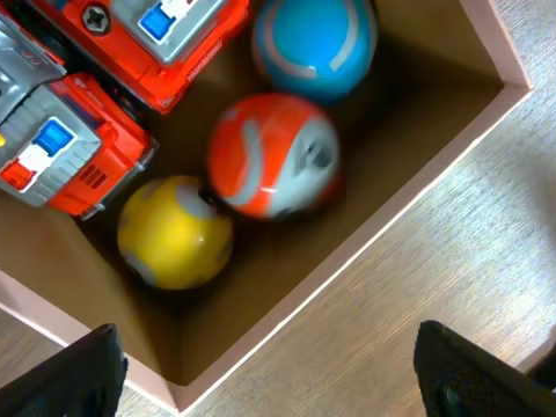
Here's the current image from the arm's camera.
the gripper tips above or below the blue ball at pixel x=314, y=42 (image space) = below
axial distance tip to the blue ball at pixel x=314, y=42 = 10.8 cm
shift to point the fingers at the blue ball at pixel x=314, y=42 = right: 1.8 cm, up: 6.6 cm
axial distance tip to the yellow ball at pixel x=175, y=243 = 8.0 cm
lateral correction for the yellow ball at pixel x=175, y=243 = left
